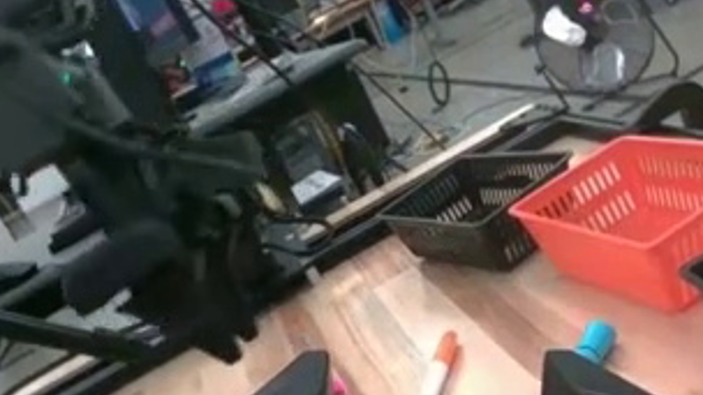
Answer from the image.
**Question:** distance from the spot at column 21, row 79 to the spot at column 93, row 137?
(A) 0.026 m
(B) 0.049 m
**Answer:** B

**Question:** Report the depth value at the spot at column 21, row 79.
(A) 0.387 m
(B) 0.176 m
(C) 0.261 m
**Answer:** A

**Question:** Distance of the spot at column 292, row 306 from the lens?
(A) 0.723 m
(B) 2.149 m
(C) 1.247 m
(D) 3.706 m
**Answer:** A

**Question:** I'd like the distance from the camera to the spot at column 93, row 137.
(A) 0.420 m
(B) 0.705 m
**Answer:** A

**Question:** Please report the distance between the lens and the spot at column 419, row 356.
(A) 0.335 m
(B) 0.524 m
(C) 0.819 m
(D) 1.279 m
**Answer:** B

